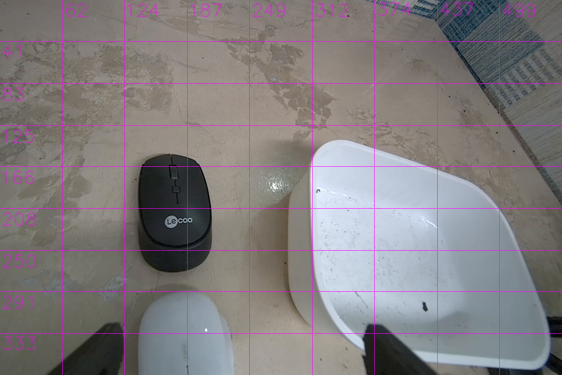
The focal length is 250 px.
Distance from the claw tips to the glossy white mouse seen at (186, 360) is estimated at 8.5 cm.
